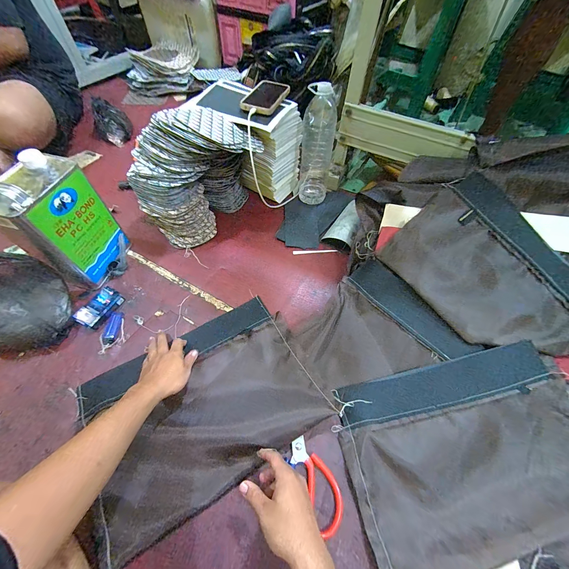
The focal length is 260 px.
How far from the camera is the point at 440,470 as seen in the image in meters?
0.47

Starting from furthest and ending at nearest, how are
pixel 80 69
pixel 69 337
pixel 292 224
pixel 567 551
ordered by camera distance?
1. pixel 80 69
2. pixel 292 224
3. pixel 69 337
4. pixel 567 551

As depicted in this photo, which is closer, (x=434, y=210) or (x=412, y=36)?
(x=434, y=210)

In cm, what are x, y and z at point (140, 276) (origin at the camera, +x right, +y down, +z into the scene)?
(-37.3, -2.0, 67.0)

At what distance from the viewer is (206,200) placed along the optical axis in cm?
72.2

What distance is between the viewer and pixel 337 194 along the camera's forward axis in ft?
2.81

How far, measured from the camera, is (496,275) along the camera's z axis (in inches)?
22.09

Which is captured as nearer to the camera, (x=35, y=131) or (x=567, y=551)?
(x=567, y=551)

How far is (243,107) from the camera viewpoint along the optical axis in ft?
2.04

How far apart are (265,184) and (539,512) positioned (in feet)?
2.97

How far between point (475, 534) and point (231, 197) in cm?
89.9

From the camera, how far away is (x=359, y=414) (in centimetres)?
50.0

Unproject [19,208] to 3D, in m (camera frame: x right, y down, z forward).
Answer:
(-0.458, -0.131, 0.447)

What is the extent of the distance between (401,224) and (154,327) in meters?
0.62

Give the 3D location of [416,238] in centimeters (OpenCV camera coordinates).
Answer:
(30.3, -10.6, 59.6)

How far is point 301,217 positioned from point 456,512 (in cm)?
73.1

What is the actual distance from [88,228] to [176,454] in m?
0.52

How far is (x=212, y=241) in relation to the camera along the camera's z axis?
2.433 ft

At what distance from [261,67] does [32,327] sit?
981mm

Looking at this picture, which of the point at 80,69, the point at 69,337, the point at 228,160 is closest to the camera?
the point at 69,337

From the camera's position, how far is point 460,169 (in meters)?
0.63

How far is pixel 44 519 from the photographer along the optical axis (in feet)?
0.86

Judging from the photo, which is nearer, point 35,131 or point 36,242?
point 36,242
